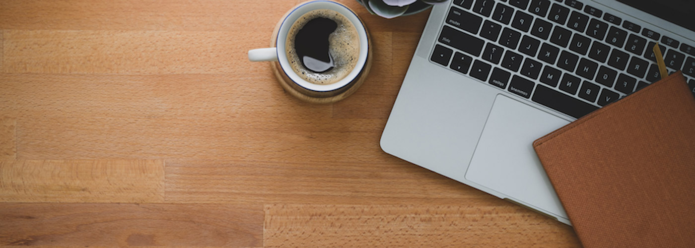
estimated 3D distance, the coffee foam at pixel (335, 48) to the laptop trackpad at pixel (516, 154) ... 19.5 cm
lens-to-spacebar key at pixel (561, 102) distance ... 57.3 cm
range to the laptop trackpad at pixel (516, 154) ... 57.8 cm
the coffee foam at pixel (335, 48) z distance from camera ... 56.9 cm
